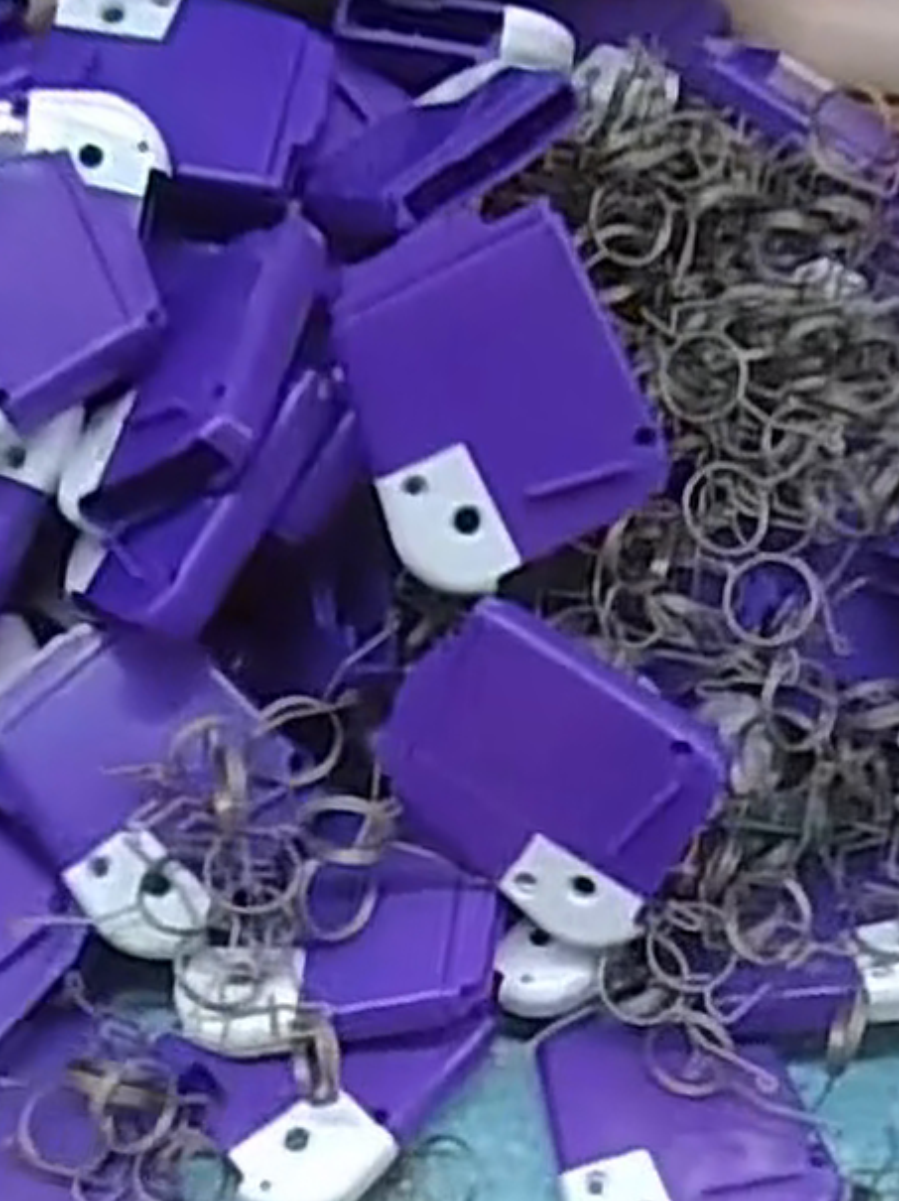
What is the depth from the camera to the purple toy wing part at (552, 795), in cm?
29.5
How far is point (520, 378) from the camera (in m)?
0.279
